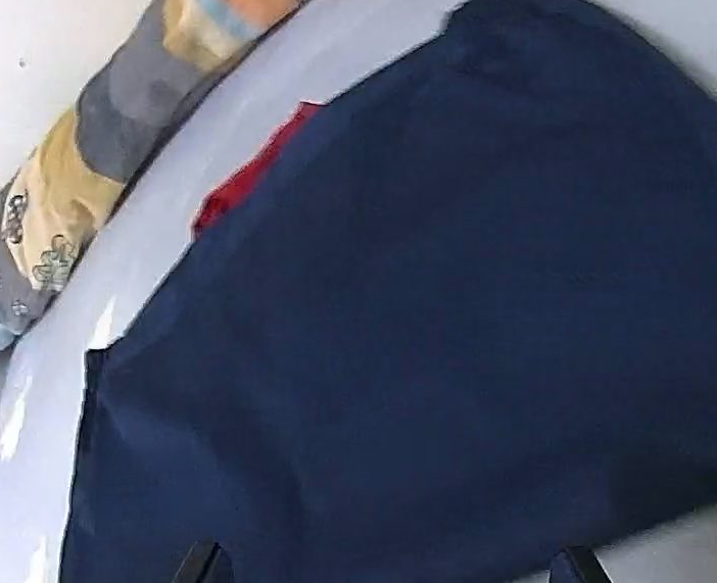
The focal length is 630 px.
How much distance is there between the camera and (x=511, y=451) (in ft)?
0.683

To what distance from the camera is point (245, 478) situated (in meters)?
0.315

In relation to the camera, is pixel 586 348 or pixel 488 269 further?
pixel 488 269

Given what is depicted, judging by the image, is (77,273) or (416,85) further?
(77,273)

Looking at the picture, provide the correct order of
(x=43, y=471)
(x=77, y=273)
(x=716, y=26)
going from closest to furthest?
(x=716, y=26)
(x=43, y=471)
(x=77, y=273)

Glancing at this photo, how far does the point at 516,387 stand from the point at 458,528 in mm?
55

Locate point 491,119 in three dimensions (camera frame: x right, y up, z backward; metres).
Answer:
(0.066, 0.088, -0.306)

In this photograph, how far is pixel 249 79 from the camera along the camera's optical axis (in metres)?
0.690

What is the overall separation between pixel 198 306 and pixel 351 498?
241 millimetres

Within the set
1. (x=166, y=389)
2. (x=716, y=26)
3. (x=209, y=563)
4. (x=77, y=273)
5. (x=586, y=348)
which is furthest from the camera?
(x=77, y=273)

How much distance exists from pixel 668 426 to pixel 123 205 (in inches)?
33.81

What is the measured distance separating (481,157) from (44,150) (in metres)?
0.818

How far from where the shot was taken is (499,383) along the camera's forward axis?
0.228 m

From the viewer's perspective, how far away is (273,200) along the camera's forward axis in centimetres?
42.4

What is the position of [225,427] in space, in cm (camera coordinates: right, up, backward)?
(-7.8, -7.7, -35.2)

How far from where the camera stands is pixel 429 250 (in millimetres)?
295

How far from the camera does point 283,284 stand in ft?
1.234

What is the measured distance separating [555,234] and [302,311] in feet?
0.509

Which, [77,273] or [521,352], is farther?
[77,273]

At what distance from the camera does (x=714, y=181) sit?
189mm

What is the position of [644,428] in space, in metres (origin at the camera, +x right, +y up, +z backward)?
(0.088, -0.040, -0.175)

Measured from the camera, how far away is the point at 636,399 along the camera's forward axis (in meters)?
0.183

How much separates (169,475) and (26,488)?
1.660 ft
